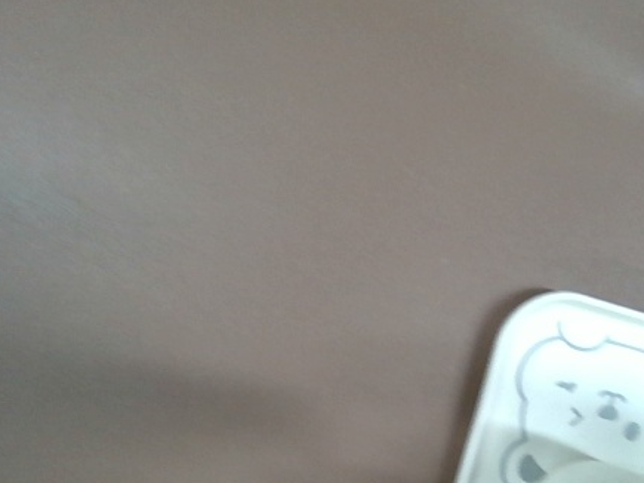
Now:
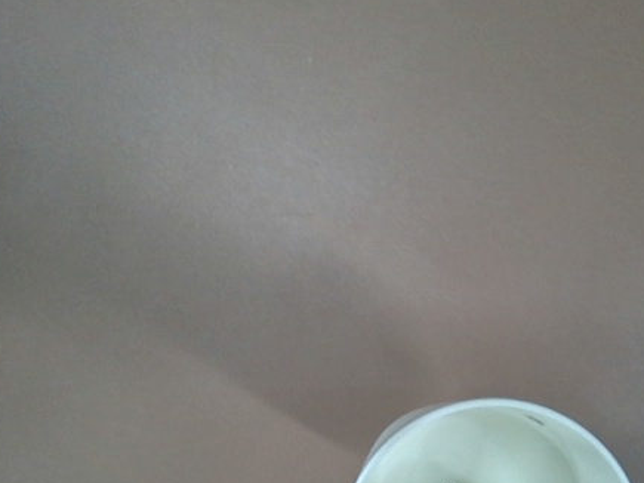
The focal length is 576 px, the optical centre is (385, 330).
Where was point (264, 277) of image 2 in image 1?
out of view
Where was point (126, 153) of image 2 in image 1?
out of view
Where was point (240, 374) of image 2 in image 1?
out of view
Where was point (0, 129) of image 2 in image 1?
out of view
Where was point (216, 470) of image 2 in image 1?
out of view
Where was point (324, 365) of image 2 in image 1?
out of view
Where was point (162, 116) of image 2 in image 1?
out of view
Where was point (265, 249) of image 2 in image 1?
out of view
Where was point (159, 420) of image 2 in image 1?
out of view
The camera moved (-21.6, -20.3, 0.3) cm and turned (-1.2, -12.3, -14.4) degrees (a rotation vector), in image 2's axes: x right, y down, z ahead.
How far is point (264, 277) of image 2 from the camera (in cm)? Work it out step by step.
In image 1: out of view, so can't triangulate
Estimated depth ≈ 27.8 cm
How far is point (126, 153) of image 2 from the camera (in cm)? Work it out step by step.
In image 1: out of view, so can't triangulate
Estimated depth ≈ 28.1 cm
